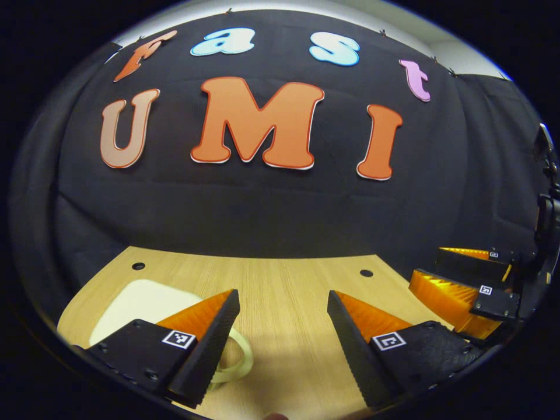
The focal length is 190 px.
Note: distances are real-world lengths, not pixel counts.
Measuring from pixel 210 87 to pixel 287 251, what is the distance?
68.6 cm

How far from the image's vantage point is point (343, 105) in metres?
0.481

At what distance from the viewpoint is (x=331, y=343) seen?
31.9 cm

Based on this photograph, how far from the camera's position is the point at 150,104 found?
15.56 inches

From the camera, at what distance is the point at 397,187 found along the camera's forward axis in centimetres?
62.5

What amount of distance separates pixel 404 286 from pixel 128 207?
107.7 cm

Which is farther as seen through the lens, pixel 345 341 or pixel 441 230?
pixel 441 230

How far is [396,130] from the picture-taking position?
0.533m

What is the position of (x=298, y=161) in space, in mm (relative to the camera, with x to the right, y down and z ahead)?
(55, -162, 534)

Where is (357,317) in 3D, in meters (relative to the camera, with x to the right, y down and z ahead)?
(0.049, 0.079, 0.094)

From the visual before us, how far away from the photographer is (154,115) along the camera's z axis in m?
0.417

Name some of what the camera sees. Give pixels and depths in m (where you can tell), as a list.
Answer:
- wooden table (286,280): 0.589 m
- cream suitcase (146,300)

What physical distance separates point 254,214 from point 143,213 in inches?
16.52

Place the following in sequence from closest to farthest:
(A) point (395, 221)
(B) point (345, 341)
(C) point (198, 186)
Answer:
(B) point (345, 341)
(C) point (198, 186)
(A) point (395, 221)

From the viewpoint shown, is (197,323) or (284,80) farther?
(284,80)

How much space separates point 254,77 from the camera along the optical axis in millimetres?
418

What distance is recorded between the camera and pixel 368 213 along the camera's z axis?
26.02 inches

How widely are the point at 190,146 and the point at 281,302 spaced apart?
1.906ft
